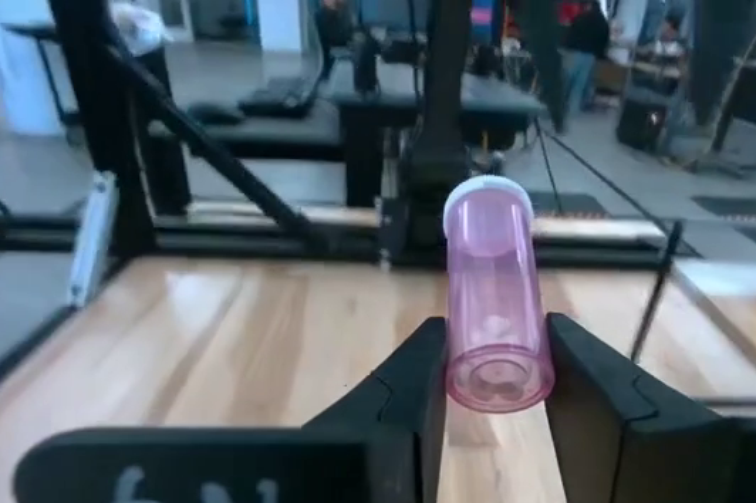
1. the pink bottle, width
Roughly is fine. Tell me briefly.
2 cm
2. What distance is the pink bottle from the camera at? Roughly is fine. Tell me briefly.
The pink bottle sits about 10 cm away.
